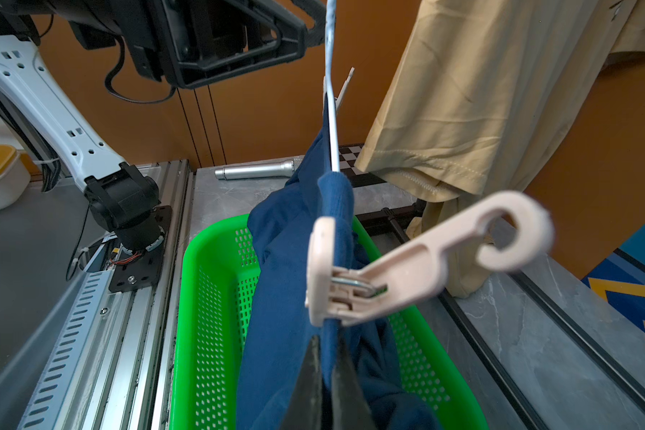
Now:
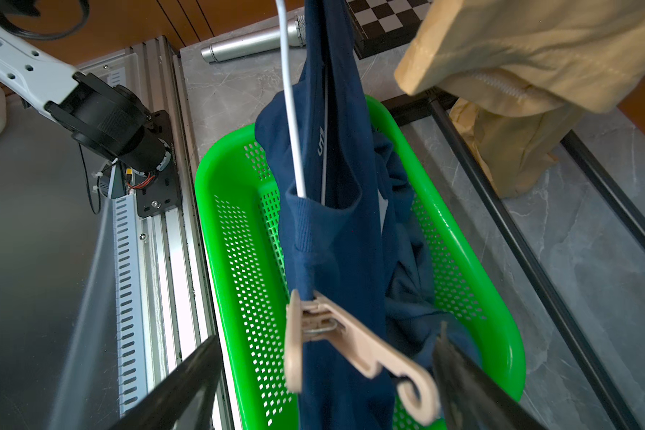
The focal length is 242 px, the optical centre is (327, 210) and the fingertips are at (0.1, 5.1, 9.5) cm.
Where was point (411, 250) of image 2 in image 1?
[376, 329]
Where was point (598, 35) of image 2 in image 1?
[455, 152]
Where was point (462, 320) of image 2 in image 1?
[430, 406]
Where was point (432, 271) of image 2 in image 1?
[397, 356]
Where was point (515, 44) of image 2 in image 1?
[417, 153]
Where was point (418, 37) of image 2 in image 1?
[364, 142]
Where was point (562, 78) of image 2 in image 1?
[448, 174]
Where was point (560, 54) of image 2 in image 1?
[441, 160]
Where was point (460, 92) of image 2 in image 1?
[394, 180]
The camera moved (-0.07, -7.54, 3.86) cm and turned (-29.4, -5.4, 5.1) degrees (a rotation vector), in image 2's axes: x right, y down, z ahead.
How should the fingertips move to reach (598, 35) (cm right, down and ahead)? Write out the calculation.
Same point in image 1: (455, 152)
Lens distortion: small
With the camera's turn undone = (455, 152) rotated by (29.4, 5.4, -5.1) degrees = (525, -47)
Shift in y = -47 − 35 = -82 px
Pixels from centre = -47 − 210 = -257 px
Depth = (focal length × move down − pixels from centre × move ahead) / shift = (242 × (-7.54) − (-257) × 3.86) / (-82) = (-1824.68 − (-992.02)) / (-82) = -832.66 / (-82) = 10.2 cm
Right of the camera ≈ 11.5 cm
Down from the camera ≈ -6.9 cm
From the fingertips = (right, down, depth) − fingertips = (11.5, -6.9, 10.2) − (0.1, 5.1, 9.5) = (11.4, -12.0, 0.7) cm
Would the fingertips close on that exact spot? no
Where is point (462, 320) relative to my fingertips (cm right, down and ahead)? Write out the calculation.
Same point in image 1: (430, 406)
Lens distortion: small
With the camera's turn undone = (430, 406) rotated by (29.4, 5.4, -5.1) degrees = (442, 247)
Shift in y = 247 − 320 = -73 px
Pixels from centre = 247 − 210 = 37 px
Depth = (focal length × move down − pixels from centre × move ahead) / shift = (242 × (-7.54) − 37 × 3.86) / (-73) = (-1824.68 − 142.82) / (-73) = -1967.5 / (-73) = 27.0 cm
Right of the camera ≈ 15.2 cm
Down from the camera ≈ 11.5 cm
From the fingertips = (right, down, depth) − fingertips = (15.2, 11.5, 27.0) − (0.1, 5.1, 9.5) = (15.1, 6.4, 17.5) cm
Would the fingertips close on that exact spot? no
